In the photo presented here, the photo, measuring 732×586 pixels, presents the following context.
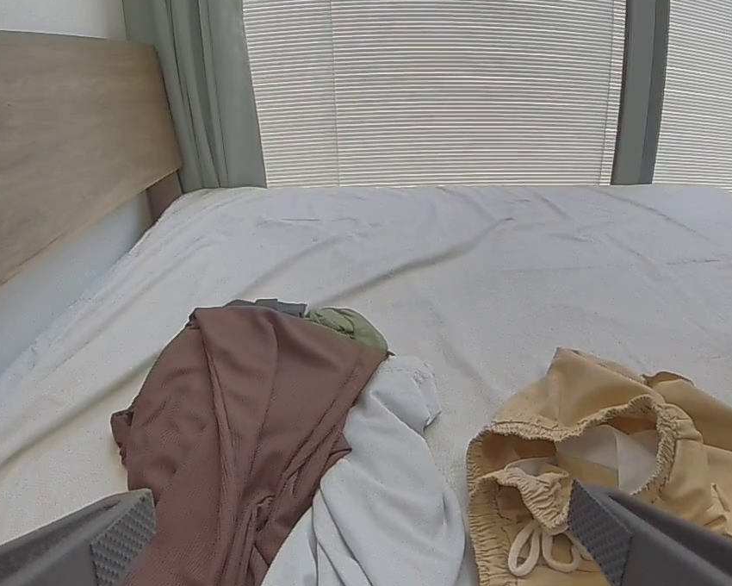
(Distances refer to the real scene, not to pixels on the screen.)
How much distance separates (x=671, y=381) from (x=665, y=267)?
19.24 inches

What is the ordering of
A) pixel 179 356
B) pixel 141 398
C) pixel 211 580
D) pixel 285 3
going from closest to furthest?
pixel 211 580, pixel 141 398, pixel 179 356, pixel 285 3

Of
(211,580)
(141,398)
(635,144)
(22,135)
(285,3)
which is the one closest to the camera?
(211,580)

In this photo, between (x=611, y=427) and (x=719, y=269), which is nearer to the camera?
(x=611, y=427)

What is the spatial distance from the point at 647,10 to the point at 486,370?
1.490 meters

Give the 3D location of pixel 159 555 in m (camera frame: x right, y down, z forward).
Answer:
(-0.157, 0.203, 0.296)

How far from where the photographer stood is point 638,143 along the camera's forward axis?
1.413 m

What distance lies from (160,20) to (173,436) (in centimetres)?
123.4

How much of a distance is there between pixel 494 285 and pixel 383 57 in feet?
3.137

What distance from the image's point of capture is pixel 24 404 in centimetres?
45.8

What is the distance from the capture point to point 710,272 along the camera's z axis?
2.528 ft

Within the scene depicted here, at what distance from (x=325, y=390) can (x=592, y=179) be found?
1.510m

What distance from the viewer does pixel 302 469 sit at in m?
0.376

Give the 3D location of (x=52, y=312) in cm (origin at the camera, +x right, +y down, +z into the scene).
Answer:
(-59.2, 4.2, 73.3)

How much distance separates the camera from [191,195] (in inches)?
50.59

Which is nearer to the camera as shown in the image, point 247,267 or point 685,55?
point 247,267

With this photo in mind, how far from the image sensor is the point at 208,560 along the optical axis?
0.295 m

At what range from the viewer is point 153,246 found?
92.7 centimetres

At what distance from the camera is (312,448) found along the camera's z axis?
1.285 feet

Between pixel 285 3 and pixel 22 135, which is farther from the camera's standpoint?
pixel 285 3

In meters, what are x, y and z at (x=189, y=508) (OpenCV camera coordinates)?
(-0.144, 0.178, 0.333)

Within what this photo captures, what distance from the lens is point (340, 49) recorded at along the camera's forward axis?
1310 millimetres

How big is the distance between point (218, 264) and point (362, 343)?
1.407 ft
